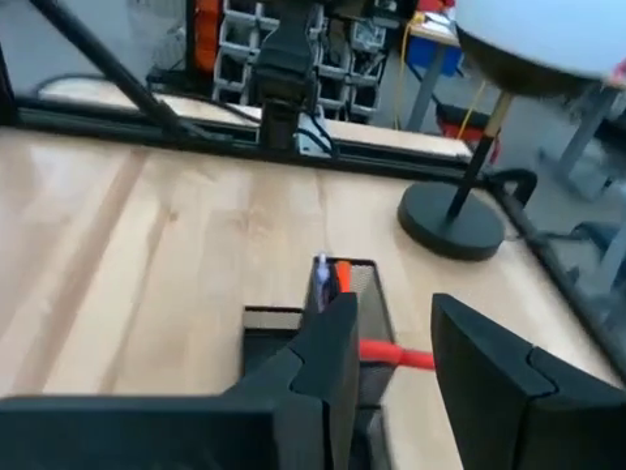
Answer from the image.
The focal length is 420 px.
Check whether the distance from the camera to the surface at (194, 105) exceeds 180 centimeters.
nope
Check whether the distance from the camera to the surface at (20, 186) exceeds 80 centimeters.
nope
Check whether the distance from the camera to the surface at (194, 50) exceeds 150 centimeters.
yep
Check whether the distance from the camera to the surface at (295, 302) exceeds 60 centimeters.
nope
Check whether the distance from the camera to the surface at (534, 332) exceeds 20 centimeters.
yep
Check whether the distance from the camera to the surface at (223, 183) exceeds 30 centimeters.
yep
